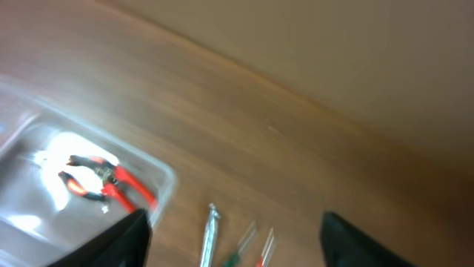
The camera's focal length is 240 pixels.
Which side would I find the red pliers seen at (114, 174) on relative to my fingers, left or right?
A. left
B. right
A

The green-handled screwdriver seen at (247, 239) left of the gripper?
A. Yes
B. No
B

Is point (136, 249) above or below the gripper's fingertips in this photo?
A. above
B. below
B

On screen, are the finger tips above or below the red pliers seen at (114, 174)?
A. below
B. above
A

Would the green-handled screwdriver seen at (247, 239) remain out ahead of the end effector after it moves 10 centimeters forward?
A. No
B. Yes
B

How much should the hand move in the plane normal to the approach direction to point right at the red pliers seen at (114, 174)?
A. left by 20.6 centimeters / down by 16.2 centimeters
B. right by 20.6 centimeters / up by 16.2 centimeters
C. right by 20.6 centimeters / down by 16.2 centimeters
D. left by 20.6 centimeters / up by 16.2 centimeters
A

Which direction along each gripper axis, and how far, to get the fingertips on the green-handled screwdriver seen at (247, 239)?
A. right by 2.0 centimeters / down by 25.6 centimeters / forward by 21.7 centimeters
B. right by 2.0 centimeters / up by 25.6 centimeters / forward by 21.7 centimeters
A

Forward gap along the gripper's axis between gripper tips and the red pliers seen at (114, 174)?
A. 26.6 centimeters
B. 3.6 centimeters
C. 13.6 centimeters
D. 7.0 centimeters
A

